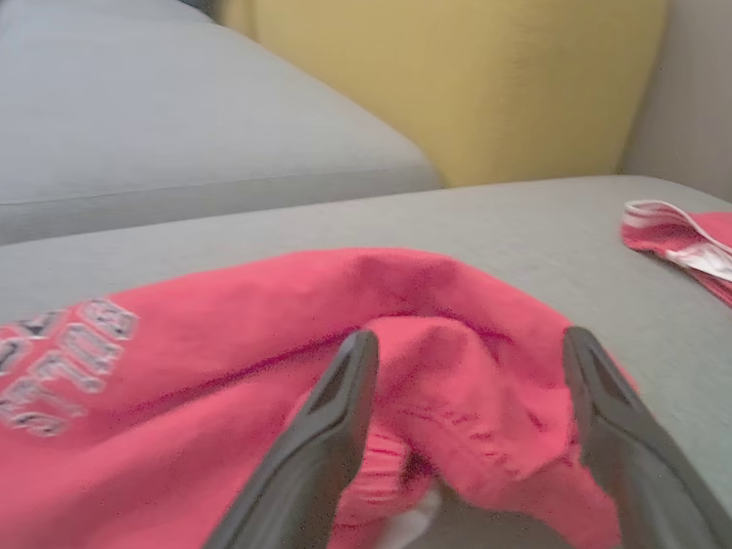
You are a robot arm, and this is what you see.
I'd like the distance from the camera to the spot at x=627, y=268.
13.7 in.
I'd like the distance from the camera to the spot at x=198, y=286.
7.9 in.
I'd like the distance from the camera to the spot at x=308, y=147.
25.0 in.
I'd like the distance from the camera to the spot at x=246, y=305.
7.6 in.
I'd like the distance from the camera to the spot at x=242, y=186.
22.8 in.
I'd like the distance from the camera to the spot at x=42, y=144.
22.4 in.
